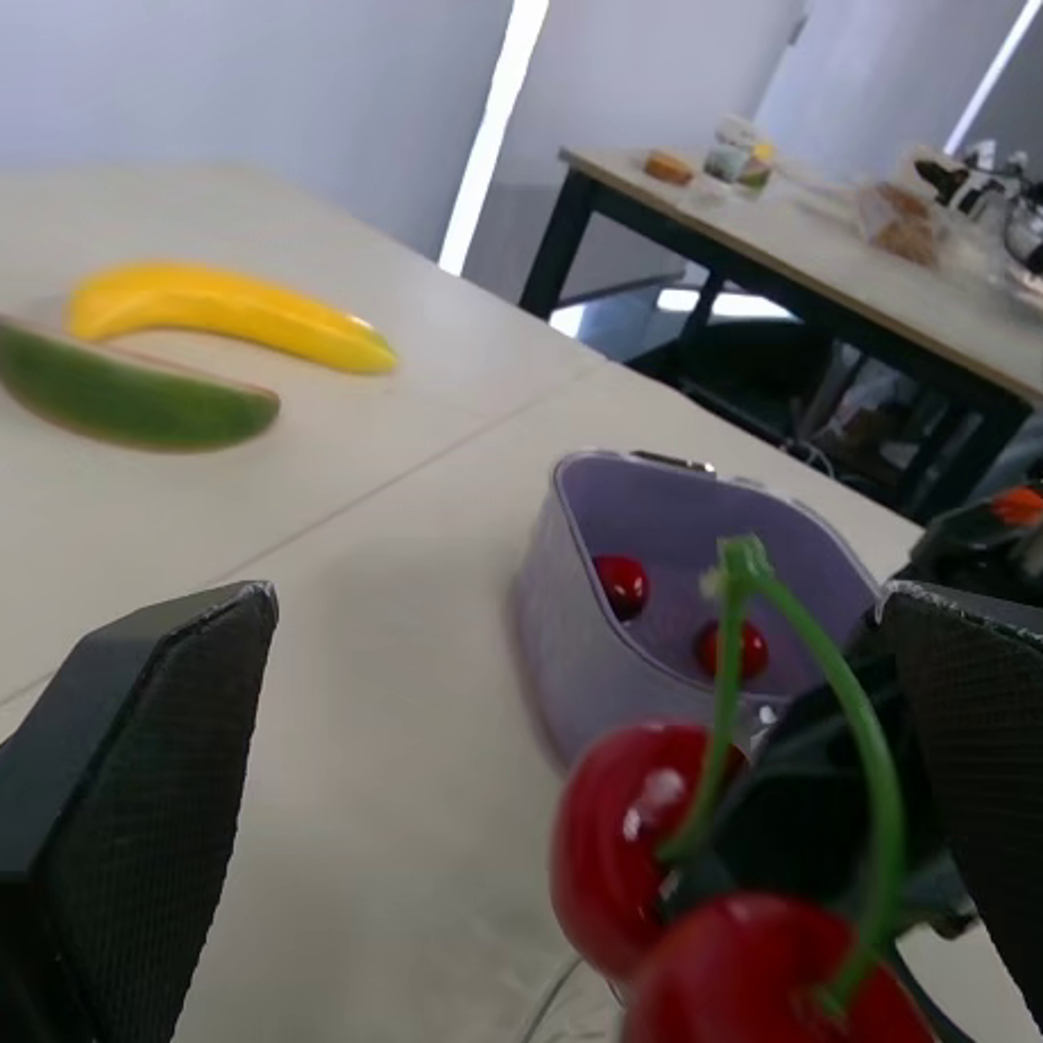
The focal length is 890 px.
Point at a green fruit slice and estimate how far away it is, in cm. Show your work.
Pixel: (100, 391)
Endpoints: (110, 439), (134, 354)
Size in pixels = sqrt((134 - 110)^2 + (439 - 354)^2) = 88 px
Real size ≈ 4.2 cm
Depth = focal length * real size / size in pixels = 890 * 4.2 / 88 = 42.5 cm
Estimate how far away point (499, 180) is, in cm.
129.2
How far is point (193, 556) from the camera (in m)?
0.370
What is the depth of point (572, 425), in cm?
59.8
